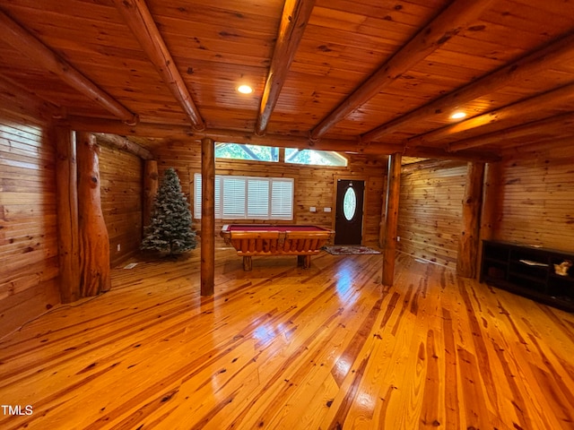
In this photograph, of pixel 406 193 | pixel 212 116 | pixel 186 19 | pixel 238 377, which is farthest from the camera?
pixel 406 193

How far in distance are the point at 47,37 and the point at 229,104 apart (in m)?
1.38

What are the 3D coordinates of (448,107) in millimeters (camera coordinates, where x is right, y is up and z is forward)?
(1492, 996, 2207)

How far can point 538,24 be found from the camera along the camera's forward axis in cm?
132

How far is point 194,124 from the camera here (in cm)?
302

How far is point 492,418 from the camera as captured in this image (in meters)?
1.52

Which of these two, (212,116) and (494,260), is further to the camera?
(494,260)

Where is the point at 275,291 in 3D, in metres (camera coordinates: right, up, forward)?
(-0.16, -1.12, 3.49)

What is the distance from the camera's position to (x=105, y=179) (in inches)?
159

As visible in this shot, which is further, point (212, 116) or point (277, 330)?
point (212, 116)

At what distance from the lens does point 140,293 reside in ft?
10.7

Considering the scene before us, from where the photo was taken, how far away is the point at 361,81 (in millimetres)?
2023

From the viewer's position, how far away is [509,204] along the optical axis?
4.11 m

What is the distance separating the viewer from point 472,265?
441 cm

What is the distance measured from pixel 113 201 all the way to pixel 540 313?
6.60 m

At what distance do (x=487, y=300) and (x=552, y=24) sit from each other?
11.0 ft

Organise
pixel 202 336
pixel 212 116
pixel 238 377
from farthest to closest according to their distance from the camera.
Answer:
pixel 212 116 → pixel 202 336 → pixel 238 377

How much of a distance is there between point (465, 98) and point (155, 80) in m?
2.68

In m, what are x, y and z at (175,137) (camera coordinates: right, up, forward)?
(-1.52, 1.06, 3.26)

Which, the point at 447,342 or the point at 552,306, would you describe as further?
the point at 552,306

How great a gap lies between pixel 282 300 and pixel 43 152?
326 cm

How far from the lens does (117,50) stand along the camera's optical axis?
1.65 m

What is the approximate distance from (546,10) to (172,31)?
6.63 feet
